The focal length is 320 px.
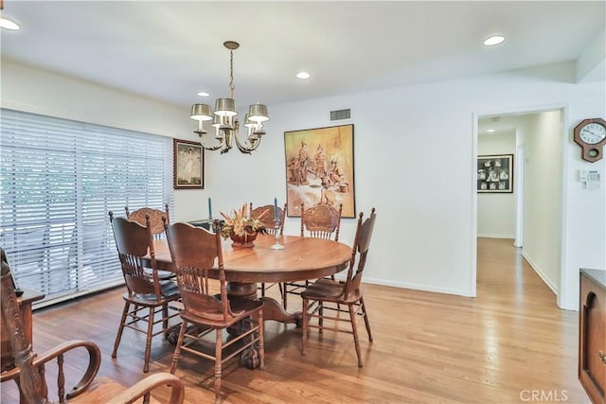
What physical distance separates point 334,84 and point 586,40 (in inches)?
92.7

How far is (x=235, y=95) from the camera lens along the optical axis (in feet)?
14.3

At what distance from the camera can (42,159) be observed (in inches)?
135

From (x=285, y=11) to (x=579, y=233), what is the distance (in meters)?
3.52

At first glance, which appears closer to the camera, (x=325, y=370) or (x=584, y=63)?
(x=325, y=370)

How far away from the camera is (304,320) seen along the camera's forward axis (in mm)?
2443

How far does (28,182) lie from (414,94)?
440 centimetres

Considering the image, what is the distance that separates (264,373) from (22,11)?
3.04 m

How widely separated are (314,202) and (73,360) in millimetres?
3160

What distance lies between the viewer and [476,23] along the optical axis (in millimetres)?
2467

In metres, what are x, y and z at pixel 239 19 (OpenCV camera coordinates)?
(-0.47, -1.35, 2.38)

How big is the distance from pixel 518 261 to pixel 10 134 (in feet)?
23.6

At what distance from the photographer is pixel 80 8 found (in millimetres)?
2223

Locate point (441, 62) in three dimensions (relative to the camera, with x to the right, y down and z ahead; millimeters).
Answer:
(1397, -1401, 3242)

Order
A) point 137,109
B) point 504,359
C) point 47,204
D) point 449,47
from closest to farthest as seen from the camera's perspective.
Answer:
point 504,359 → point 449,47 → point 47,204 → point 137,109

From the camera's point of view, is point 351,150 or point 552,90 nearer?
point 552,90

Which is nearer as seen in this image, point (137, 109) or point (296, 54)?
point (296, 54)

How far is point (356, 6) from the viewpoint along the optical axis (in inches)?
87.4

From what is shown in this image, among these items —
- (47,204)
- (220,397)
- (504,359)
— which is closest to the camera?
(220,397)

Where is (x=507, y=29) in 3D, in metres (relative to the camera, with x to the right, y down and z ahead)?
(1.63, -1.38, 2.58)

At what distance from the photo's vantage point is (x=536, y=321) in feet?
9.95

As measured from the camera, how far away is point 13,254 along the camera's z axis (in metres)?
3.23

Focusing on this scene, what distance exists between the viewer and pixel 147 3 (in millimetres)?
2174
